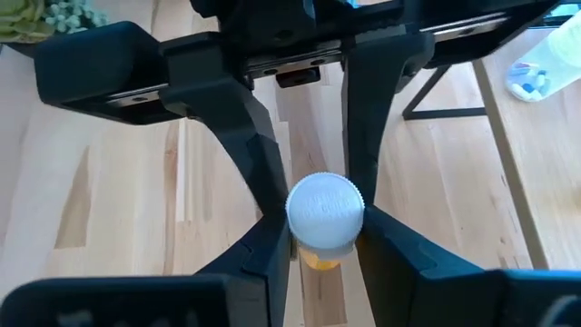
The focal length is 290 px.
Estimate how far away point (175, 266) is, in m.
0.306
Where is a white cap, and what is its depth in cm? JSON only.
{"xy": [325, 205], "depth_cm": 9.4}
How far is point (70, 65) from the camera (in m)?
0.098
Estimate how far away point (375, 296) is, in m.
0.081
